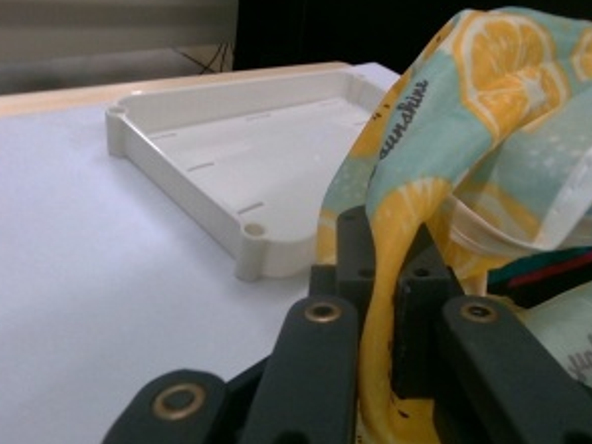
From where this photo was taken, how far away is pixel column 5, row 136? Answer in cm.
34.6 cm.
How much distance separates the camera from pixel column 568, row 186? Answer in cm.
9.2 cm.
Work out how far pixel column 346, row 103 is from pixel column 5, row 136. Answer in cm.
35.8 cm.
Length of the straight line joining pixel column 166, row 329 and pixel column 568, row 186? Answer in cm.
21.1 cm.
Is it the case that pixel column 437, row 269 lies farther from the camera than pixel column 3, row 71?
No.
